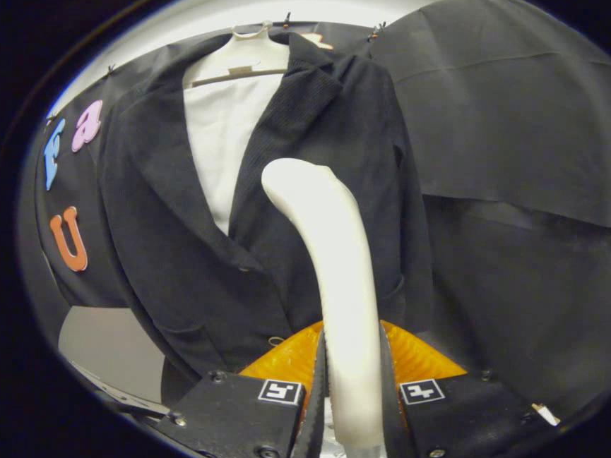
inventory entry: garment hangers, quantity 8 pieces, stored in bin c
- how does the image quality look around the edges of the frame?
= the view is warped like a fisheye lens, with dark, shadowy corners.
- Which one is closer to the lens, the jacket located at (181, 243) or the point at (298, 285), in this image?
= jacket located at (181, 243)
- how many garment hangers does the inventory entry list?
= it lists 8 pieces.
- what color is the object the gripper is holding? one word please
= white
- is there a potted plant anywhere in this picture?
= no, there isn't one
- Tell me the distance between the camera and the spot located at (337, 272). (in m)
= 0.116
- Taking the point at (281, 367) as the reference, how far behind it is the point at (245, 126) in depth (m)?
= 0.118
- distance camera the spot located at (220, 134)
(in m)
= 0.204
